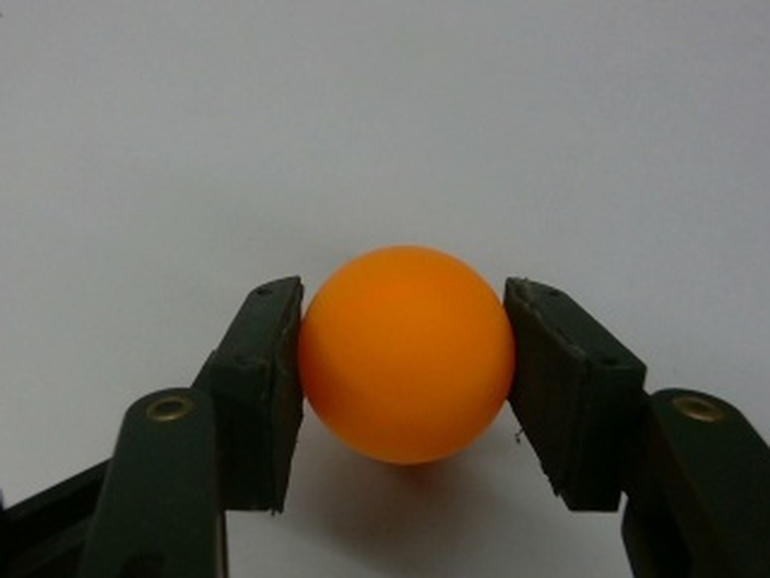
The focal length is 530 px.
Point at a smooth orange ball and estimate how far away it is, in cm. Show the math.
Pixel: (405, 345)
Endpoints: (330, 278), (481, 430)
Size in pixels = sqrt((481 - 330)^2 + (430 - 278)^2) = 214 px
True size ≈ 3.4 cm
Depth = focal length * true size / size in pixels = 530 * 3.4 / 214 = 8.4 cm
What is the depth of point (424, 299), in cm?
8.0
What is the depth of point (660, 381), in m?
0.14
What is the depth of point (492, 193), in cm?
16.4
